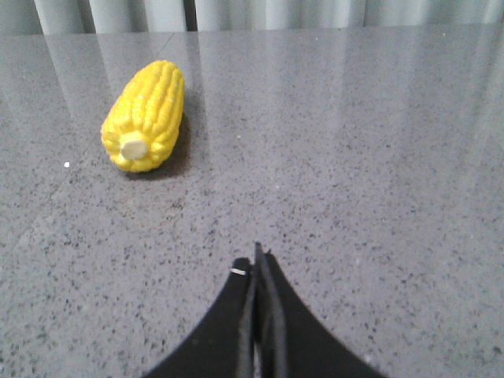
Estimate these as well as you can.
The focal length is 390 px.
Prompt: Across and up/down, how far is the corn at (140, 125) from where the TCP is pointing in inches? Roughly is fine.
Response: Left: 3 inches, up: 1 inch.

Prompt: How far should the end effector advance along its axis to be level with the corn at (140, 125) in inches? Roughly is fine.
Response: ~6 inches.

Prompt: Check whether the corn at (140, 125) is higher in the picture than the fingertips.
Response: Yes.

